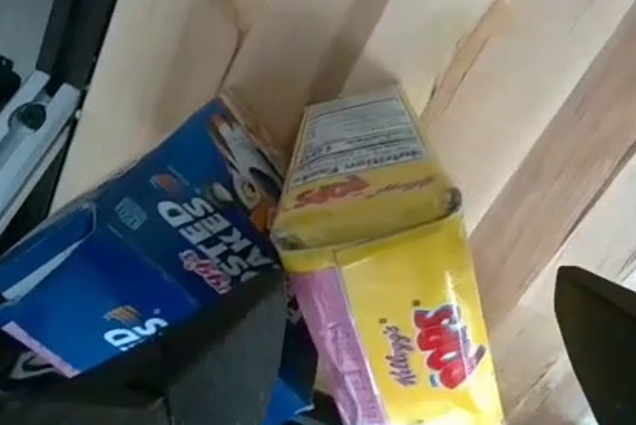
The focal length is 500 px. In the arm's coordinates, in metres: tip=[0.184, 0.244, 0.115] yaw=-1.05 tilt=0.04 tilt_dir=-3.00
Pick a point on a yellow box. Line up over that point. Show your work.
Yellow box: pixel (371, 240)
Spot straight below the gripper: (427, 287)
Error right in the picture ≈ -0.012 m
Error up in the picture ≈ 0.014 m
Picture right, in the arm's axes = (cos(yaw), sin(yaw)) = (cos(-1.05), sin(-1.05)) = (0.498, -0.867)
Picture up, in the arm's axes = (-sin(yaw), cos(yaw)) = (0.867, 0.498)
Move = error right * picture right + error up * picture up = -0.012 * (0.498, -0.867) + 0.014 * (0.867, 0.498) = (0.006, 0.017) m
Target = tip + move = (0.184, 0.244) + (0.006, 0.017) = (0.190, 0.261) m
Length of the move = sqrt(0.006^2 + 0.017^2) = 0.018 m
Lined up to begin with (within 0.02 m)? 0.018 < 0.02, so yes
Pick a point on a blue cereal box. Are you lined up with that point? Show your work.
Blue cereal box: pixel (150, 248)
Spot straight below the gripper: (427, 287)
Error right in the picture ≈ -0.060 m
Error up in the picture ≈ 0.009 m
Picture right, in the arm's axes = (cos(yaw), sin(yaw)) = (cos(-1.05), sin(-1.05)) = (0.498, -0.867)
Picture up, in the arm's axes = (-sin(yaw), cos(yaw)) = (0.867, 0.498)
Move = error right * picture right + error up * picture up = -0.060 * (0.498, -0.867) + 0.009 * (0.867, 0.498) = (-0.022, 0.057) m
Target = tip + move = (0.184, 0.244) + (-0.022, 0.057) = (0.162, 0.301) m
Length of the move = sqrt((-0.022)^2 + 0.057^2) = 0.061 m
Lined up (within 0.02 m)? 0.061 >= 0.02, so no
